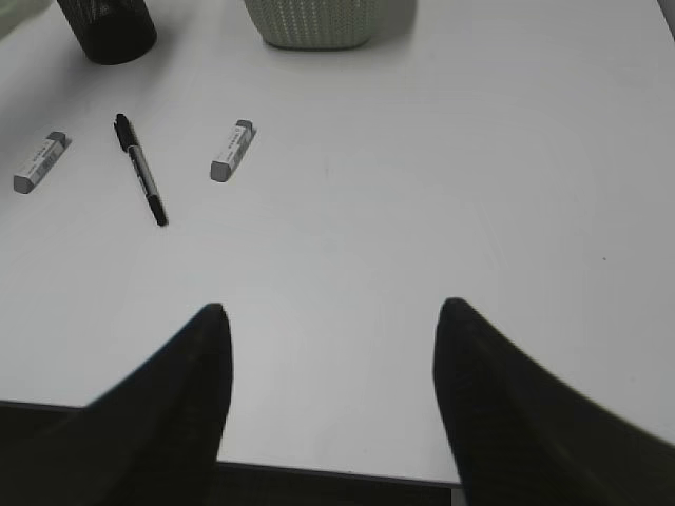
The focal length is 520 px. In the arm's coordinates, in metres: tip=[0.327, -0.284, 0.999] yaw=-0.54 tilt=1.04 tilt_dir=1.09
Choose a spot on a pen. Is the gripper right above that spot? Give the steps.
Pen: pixel (140, 170)
Spot straight below the gripper: (369, 496)
Error right in the image ≈ -0.180 m
Error up in the image ≈ 0.252 m
Image right, in the arm's axes = (cos(yaw), sin(yaw)) = (cos(-0.54), sin(-0.54)) = (0.858, -0.514)
Image up, in the arm's axes = (-sin(yaw), cos(yaw)) = (0.514, 0.858)
Move = error right * image right + error up * image up = -0.180 * (0.858, -0.514) + 0.252 * (0.514, 0.858) = (-0.025, 0.309) m
Target = tip + move = (0.327, -0.284) + (-0.025, 0.309) = (0.302, 0.025) m
Length of the move = sqrt((-0.025)^2 + 0.309^2) = 0.310 m
Lined up (within 0.02 m)? 0.310 >= 0.02, so no
